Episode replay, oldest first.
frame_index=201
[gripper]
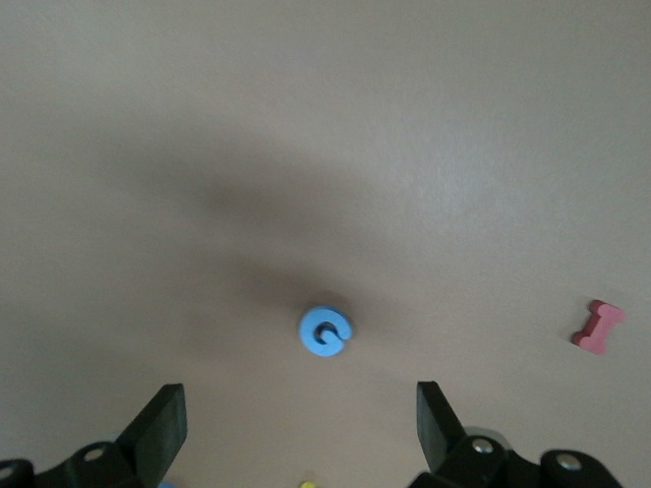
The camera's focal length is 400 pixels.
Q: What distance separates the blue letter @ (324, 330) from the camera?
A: 10.1 inches.
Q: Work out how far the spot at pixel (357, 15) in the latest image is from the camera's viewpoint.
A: 9.1 inches.
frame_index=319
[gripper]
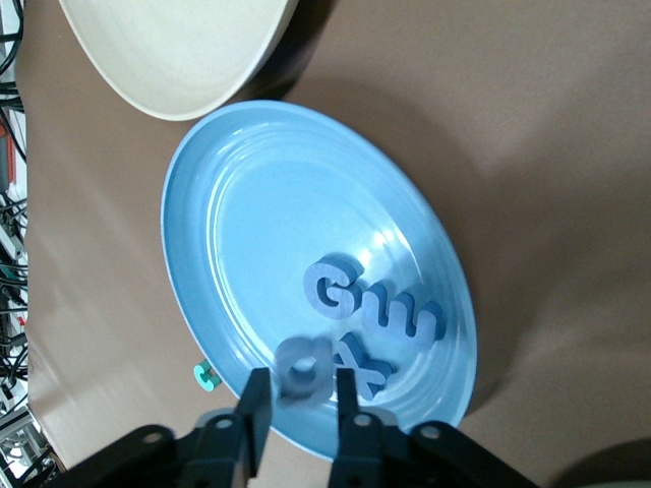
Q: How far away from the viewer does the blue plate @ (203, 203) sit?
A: 9.4 inches.
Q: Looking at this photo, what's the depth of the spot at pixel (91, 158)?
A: 12.9 inches.
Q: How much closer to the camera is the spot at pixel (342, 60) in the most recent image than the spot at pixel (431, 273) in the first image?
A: 3.5 inches.
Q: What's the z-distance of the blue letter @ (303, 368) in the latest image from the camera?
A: 6.3 inches.
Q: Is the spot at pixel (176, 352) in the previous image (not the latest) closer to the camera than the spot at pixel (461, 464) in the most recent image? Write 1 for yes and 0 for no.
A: 0
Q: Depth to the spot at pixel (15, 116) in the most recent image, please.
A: 16.4 inches.
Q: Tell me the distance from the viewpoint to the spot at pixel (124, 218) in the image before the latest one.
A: 10.3 inches.
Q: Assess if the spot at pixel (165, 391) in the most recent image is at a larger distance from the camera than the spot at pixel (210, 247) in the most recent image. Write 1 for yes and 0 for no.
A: 1
